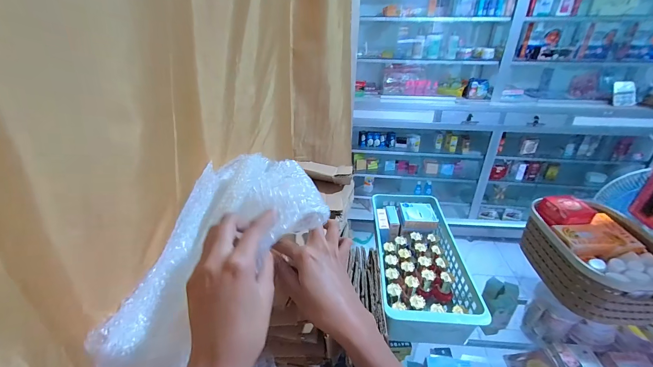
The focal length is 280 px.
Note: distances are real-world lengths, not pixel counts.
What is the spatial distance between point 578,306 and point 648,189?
0.741 ft

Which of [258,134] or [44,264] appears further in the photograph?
[258,134]

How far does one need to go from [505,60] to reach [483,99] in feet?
0.795

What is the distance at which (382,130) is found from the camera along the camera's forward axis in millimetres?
1857

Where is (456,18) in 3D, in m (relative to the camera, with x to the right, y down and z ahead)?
(0.785, -0.995, 1.692)

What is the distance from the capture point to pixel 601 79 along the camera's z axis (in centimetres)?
190.6

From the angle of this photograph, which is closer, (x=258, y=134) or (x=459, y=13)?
(x=258, y=134)

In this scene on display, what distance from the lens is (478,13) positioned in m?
1.626

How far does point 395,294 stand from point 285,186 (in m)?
0.245

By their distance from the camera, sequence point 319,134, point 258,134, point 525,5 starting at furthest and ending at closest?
point 525,5
point 319,134
point 258,134

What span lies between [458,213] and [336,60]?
1.714m

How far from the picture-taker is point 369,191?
2.044 m

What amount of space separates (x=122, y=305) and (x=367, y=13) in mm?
2094

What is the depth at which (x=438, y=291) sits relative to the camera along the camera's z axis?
0.469 meters

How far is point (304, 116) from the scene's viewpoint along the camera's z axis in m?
0.843

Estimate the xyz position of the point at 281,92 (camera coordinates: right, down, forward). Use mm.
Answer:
(-118, -237, 736)

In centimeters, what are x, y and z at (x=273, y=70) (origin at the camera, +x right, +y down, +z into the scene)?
(-12.3, -26.4, 65.9)

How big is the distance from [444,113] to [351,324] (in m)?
1.669

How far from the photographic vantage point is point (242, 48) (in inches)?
21.26

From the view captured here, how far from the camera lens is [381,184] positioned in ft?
6.604

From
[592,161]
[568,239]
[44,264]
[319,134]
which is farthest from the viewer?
[592,161]

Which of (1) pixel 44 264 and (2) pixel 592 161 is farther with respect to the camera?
(2) pixel 592 161

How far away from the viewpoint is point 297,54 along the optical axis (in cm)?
74.2
